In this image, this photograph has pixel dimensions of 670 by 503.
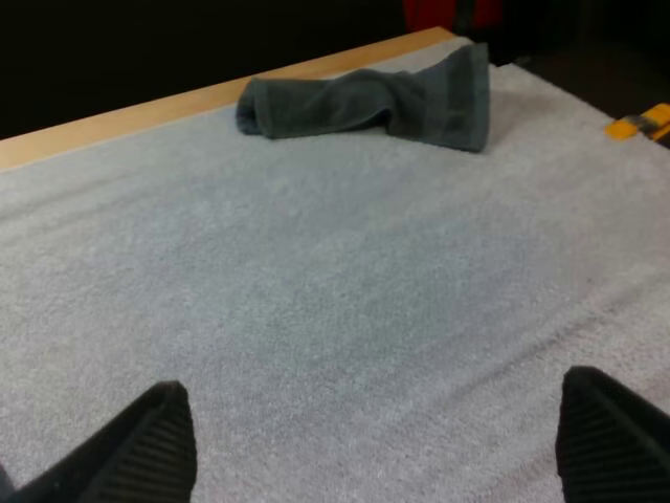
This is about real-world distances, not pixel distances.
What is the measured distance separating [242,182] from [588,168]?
1.158ft

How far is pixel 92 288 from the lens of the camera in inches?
19.78

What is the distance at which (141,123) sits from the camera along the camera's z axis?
2.233 ft

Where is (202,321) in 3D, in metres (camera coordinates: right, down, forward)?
(-0.110, 0.044, 0.482)

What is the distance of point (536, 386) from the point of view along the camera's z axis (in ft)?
1.48

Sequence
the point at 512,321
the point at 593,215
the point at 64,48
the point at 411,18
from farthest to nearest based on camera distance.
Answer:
the point at 411,18 > the point at 64,48 > the point at 593,215 > the point at 512,321

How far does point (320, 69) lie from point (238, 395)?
1.588 feet

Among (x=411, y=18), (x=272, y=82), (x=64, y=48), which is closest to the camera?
(x=272, y=82)

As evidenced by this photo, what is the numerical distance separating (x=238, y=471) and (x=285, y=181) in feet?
1.00

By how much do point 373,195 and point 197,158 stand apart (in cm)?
18.1

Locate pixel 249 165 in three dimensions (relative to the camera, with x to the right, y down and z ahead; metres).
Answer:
(-0.098, -0.097, 0.635)

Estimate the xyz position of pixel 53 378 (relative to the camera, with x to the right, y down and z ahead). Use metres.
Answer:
(-0.201, 0.079, 0.439)

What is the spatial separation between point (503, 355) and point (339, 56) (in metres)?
0.50

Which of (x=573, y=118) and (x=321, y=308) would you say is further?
(x=573, y=118)

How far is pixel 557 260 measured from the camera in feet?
1.81

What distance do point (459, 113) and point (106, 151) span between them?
37.0 centimetres

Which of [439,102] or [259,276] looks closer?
[259,276]

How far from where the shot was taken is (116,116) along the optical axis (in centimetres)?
68.8

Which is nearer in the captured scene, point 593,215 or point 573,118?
point 593,215

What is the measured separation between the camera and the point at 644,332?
19.42 inches

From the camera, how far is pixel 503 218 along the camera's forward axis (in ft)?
1.94

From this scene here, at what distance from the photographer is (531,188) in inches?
24.77

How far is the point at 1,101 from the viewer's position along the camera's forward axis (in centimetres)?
79.5
